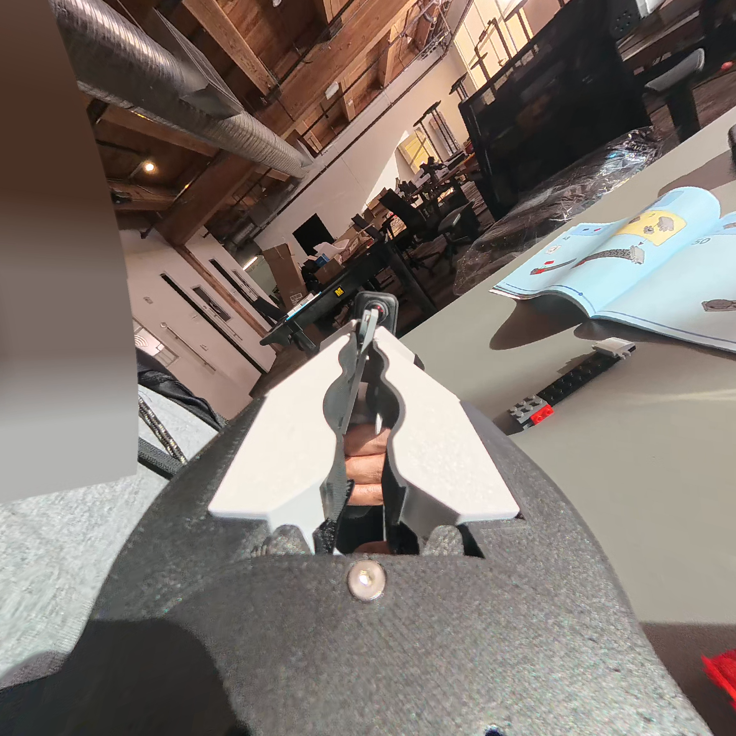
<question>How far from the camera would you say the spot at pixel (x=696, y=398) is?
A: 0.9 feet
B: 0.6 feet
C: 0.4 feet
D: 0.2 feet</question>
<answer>B: 0.6 feet</answer>
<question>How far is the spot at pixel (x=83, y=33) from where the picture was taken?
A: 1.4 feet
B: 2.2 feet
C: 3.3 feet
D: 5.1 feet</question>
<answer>D: 5.1 feet</answer>
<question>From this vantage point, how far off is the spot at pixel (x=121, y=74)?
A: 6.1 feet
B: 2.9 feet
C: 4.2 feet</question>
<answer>A: 6.1 feet</answer>
